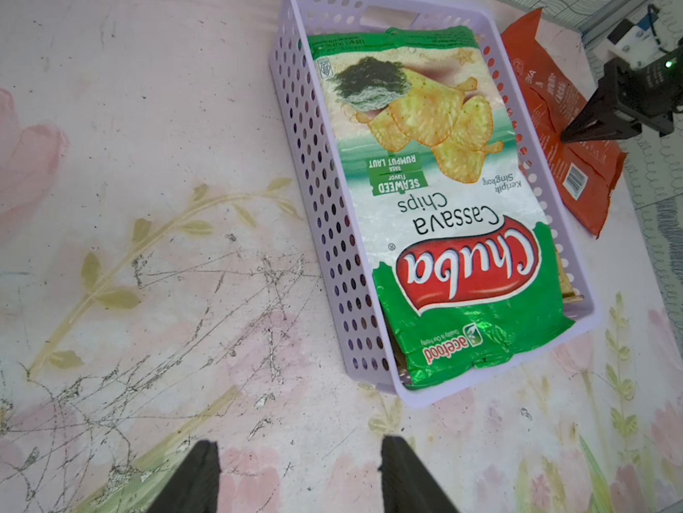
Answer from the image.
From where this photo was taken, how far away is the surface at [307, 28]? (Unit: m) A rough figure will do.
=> ~0.35 metres
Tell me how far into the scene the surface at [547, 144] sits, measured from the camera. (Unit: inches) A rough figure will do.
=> ~21 inches
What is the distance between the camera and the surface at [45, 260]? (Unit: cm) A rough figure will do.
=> ~22 centimetres
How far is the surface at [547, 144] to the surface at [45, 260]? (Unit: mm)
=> ~613 millimetres
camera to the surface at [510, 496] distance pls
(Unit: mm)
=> ~368 millimetres
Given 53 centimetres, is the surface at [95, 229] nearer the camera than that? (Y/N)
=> Y
